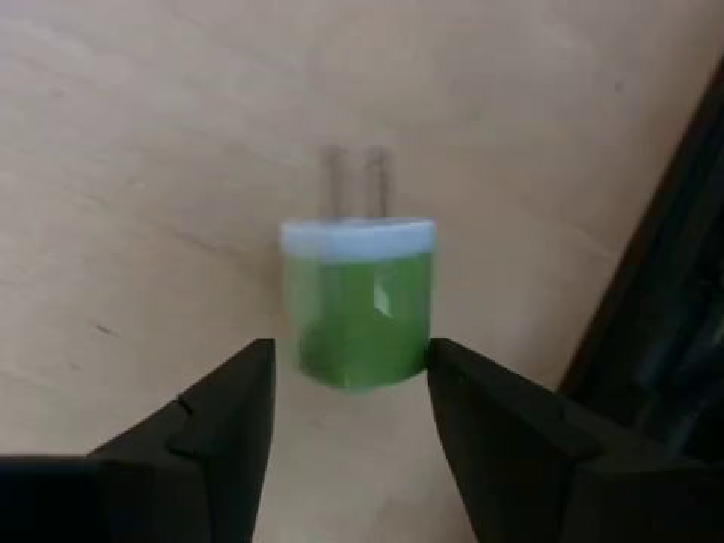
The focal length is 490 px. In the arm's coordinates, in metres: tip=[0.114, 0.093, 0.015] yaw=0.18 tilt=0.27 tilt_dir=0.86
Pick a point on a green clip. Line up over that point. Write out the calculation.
Green clip: pixel (358, 308)
Going straight down, the gripper lands at: (350, 357)
Offset right in the picture ≈ 0.000 m
Offset up in the picture ≈ 0.012 m
Picture right, in the arm's axes = (cos(yaw), sin(yaw)) = (cos(0.18), sin(0.18)) = (0.984, 0.179)
Picture up, in the arm's axes = (-sin(yaw), cos(yaw)) = (-0.179, 0.984)
Move = offset right × picture right + offset up × picture up = 0.000 × (0.984, 0.179) + 0.012 × (-0.179, 0.984) = (-0.002, 0.012) m
Goal = tip + move = (0.114, 0.093) + (-0.002, 0.012) = (0.112, 0.105) m
Length of the move = √((-0.002)² + 0.012²) = 0.012 m
Already lined up (within 0.02 m)? 0.012 < 0.02, so yes
